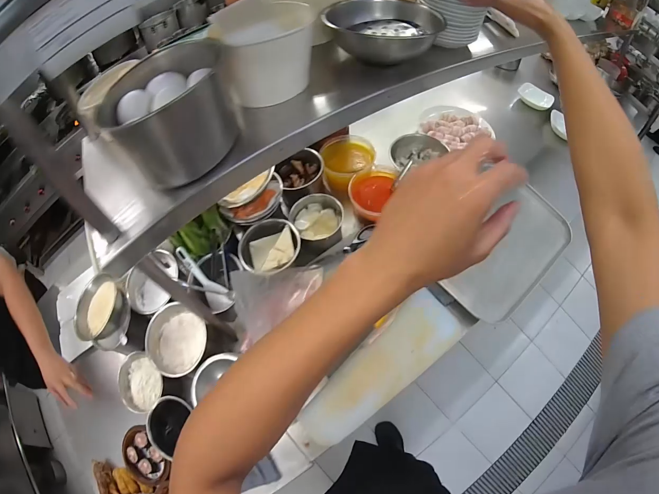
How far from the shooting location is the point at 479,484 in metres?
1.054

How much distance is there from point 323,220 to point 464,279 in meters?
0.354

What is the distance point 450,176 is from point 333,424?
547mm

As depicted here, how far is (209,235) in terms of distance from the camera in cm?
65.8

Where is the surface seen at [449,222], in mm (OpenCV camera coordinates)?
(79, -17, 206)

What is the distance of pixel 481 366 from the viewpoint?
4.502 feet

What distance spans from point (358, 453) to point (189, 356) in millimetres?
519

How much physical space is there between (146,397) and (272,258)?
0.425m

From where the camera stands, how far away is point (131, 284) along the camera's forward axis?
0.686m

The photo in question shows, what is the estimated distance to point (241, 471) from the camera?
21.8 centimetres

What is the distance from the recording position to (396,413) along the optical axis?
4.340 feet

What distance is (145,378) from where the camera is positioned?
59.0 centimetres

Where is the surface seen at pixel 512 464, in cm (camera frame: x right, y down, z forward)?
(80.7, 101.5, 108.1)

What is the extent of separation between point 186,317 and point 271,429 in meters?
0.519

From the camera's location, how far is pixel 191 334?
0.675 metres

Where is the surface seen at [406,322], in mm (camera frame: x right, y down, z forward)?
(160, 160, 665)

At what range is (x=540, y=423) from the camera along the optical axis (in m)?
1.144
